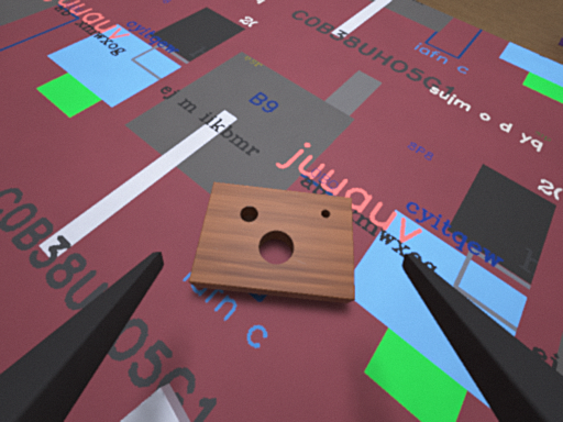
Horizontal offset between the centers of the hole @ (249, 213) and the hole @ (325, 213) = 1.8 inches
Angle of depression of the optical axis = 63 deg
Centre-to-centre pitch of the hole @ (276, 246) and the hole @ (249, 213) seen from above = 1.0 inches
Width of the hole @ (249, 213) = 0.4 inches
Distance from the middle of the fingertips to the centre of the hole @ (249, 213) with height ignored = 1.7 inches
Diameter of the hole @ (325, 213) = 0.2 inches
